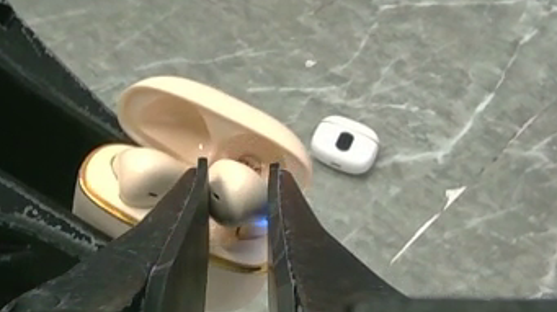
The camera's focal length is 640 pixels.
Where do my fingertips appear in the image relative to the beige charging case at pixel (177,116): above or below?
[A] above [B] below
B
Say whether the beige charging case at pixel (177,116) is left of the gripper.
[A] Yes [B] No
A
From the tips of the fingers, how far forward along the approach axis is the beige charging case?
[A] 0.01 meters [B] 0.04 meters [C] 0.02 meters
C
